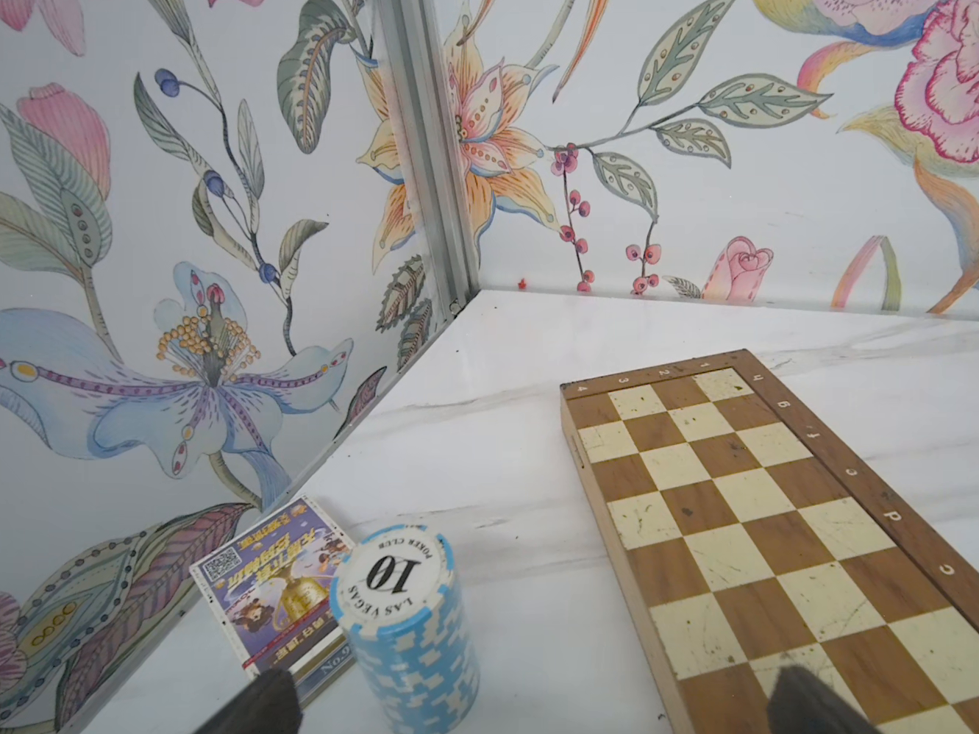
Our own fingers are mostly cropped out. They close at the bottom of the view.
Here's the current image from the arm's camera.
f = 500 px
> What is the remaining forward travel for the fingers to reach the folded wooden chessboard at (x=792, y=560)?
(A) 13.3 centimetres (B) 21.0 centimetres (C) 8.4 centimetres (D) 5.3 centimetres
C
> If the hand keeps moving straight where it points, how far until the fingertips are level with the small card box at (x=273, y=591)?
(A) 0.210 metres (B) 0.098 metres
B
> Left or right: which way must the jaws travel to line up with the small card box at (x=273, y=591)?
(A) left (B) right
A
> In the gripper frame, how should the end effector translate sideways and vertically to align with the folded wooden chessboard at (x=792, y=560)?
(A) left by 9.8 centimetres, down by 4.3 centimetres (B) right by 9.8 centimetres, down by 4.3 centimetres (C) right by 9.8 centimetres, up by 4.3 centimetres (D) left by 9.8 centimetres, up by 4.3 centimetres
B
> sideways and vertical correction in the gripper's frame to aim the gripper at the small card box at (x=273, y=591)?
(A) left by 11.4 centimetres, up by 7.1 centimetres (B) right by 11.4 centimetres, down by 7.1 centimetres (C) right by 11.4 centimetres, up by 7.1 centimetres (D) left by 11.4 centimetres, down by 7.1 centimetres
D
